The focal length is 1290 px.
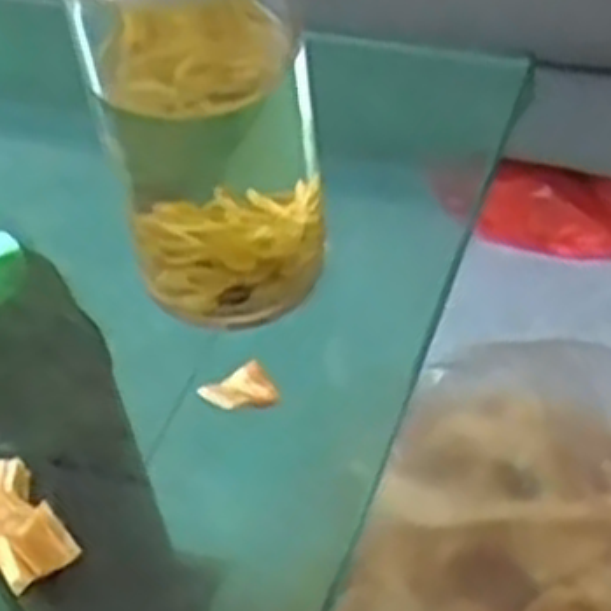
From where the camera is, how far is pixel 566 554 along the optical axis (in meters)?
0.777

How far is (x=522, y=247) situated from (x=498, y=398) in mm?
258

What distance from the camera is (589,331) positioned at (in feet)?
3.260

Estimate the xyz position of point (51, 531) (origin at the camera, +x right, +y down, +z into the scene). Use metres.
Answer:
(-0.080, 0.071, 0.404)

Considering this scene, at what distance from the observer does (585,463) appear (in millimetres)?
790

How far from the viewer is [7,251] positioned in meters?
0.505

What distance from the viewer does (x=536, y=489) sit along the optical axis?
78.7 cm

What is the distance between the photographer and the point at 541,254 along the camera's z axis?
3.489ft

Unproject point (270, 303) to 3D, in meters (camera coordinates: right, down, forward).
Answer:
(-0.012, 0.000, 0.463)

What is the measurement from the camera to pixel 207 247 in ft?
1.422

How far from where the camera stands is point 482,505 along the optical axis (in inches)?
31.68

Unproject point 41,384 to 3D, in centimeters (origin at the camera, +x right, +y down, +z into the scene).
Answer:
(-10.5, 3.2, 51.4)

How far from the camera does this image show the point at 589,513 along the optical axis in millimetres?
756
